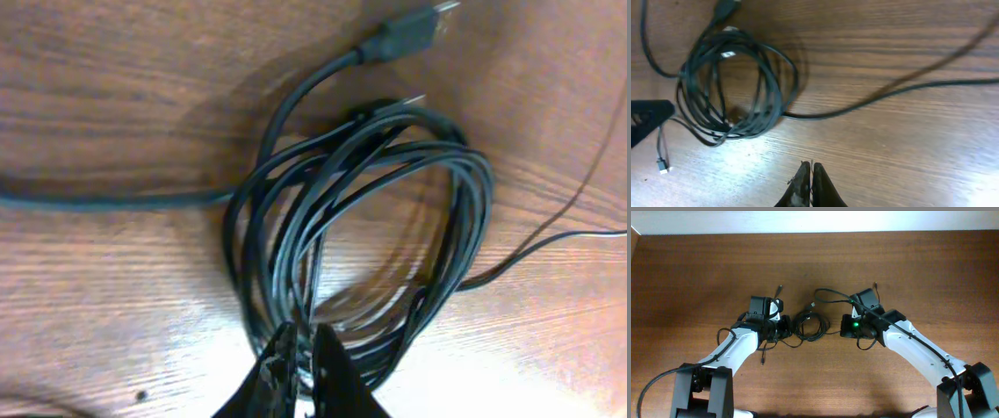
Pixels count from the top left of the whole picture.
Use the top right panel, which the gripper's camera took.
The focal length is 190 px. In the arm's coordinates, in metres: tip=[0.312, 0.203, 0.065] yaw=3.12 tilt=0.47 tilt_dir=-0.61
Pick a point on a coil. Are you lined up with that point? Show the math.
Coil: pixel (703, 106)
Going straight down, the gripper lands at: (847, 129)
Gap right in the picture ~ -0.167 m
Gap up in the picture ~ 0.008 m
Picture right, in the arm's axes = (cos(yaw), sin(yaw)) = (cos(3.12), sin(3.12)) = (-1.000, 0.022)
Picture up, in the arm's axes = (-sin(yaw), cos(yaw)) = (-0.022, -1.000)
Move = gap right * picture right + gap up * picture up = -0.167 * (-1.000, 0.022) + 0.008 * (-0.022, -1.000) = (0.167, -0.012) m
Goal = tip + move = (0.312, 0.203) + (0.167, -0.012) = (0.479, 0.191) m
Length of the move = sqrt(0.167**2 + (-0.012)**2) = 0.167 m
Lined up (within 0.02 m)? 0.167 >= 0.02, so no
